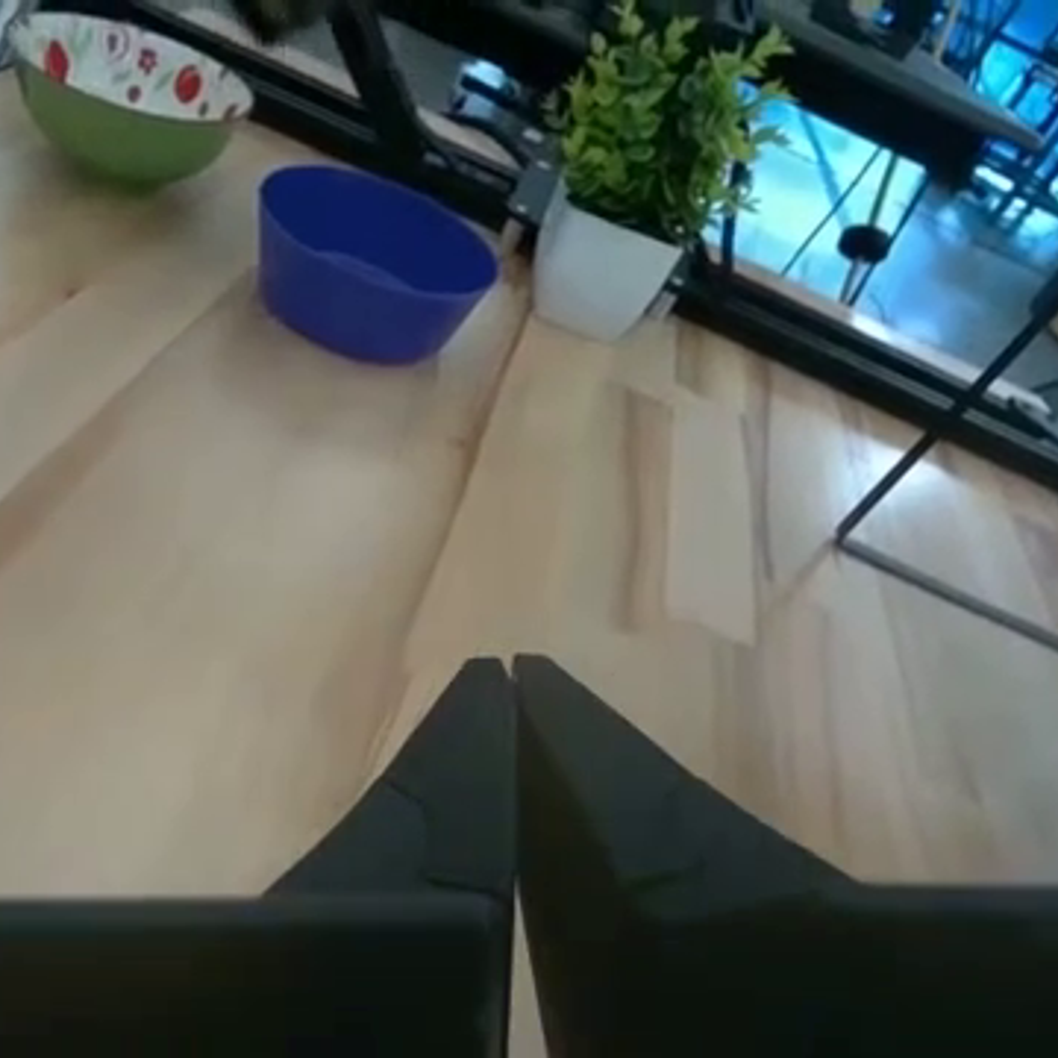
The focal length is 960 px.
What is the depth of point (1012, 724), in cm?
41.1
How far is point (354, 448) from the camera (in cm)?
38.9
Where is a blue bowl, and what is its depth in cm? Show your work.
Position in the image: (383, 310)
Opposite edges: (261, 226), (471, 310)
Size in pixels = √((471 - 261)² + (310 - 226)²) = 226 px
Actual size ≈ 10.0 cm
Depth = focal length × actual size / size in pixels = 960 × 10.0 / 226 = 42.5 cm
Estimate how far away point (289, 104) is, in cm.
61.1
